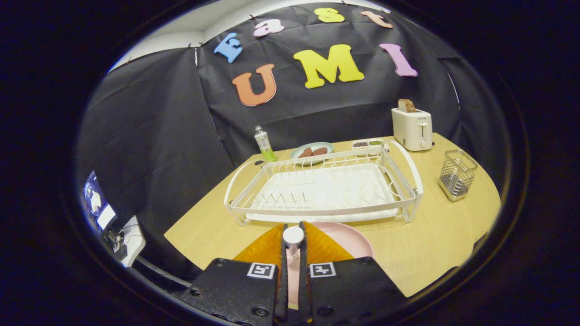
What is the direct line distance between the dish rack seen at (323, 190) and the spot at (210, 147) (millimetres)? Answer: About 867 mm.
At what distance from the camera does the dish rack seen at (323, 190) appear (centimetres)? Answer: Around 37.9 cm.
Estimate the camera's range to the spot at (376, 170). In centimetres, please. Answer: I'd say 38.5 cm.
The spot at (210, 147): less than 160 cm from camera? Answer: Yes
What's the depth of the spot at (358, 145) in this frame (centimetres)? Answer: Estimated at 61.4 cm.
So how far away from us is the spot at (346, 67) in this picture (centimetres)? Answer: 59.4 cm, roughly.
